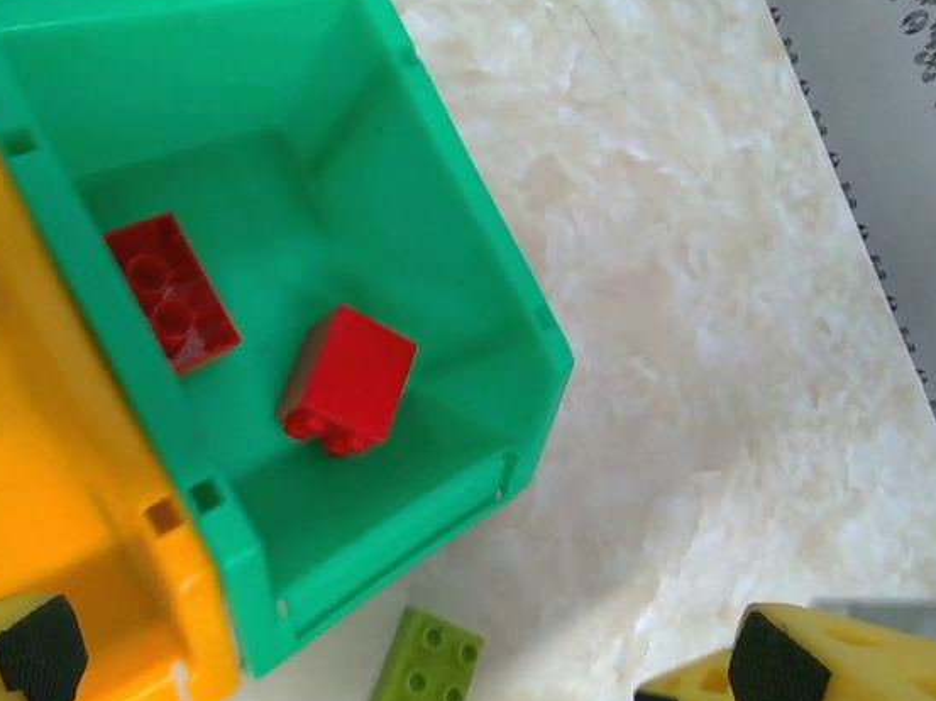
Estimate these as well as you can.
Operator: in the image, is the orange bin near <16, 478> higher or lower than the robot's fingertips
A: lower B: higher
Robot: B
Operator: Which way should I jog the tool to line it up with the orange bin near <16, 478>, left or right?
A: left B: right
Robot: A
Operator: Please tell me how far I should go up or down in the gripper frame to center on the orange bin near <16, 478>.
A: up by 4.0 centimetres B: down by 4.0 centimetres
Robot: B
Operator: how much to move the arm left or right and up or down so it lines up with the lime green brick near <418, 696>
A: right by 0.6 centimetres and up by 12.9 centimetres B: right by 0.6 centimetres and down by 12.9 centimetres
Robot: B
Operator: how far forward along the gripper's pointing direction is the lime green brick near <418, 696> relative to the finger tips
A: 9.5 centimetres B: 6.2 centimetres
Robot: A
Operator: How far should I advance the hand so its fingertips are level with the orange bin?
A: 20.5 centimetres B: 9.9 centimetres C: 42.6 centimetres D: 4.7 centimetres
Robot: B
